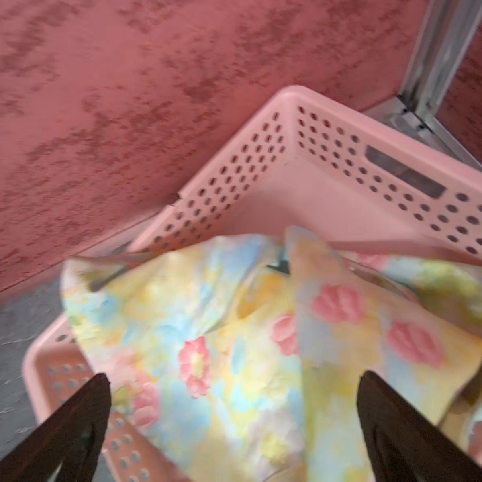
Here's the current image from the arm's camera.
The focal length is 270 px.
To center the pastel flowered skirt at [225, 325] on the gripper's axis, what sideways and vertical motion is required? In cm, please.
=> left 0.5, down 7.1
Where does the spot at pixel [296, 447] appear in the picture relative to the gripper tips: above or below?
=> below
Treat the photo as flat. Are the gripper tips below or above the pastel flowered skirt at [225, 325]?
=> below
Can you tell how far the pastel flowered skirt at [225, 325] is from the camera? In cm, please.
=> 22.0
